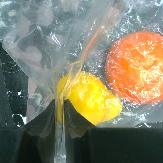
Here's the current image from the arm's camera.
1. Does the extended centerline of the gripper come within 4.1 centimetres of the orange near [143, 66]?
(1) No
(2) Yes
(1) No
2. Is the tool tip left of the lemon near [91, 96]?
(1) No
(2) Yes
(2) Yes
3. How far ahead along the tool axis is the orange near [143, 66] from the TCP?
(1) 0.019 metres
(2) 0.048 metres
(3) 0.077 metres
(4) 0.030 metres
(4) 0.030 metres
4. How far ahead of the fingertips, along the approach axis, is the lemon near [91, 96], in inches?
0.6 inches
